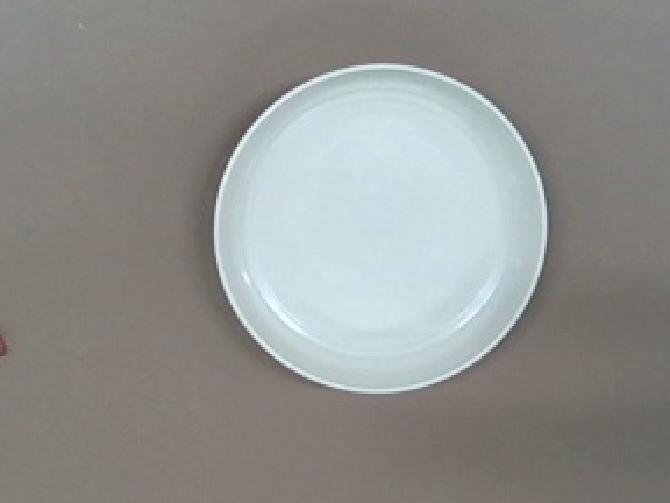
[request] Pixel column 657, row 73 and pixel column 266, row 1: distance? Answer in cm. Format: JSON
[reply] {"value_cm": 23.7}
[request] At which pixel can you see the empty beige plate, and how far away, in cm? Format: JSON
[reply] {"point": [380, 227], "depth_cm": 56.0}
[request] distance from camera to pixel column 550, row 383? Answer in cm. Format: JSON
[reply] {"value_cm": 58.5}
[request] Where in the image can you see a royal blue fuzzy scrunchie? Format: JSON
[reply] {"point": null}
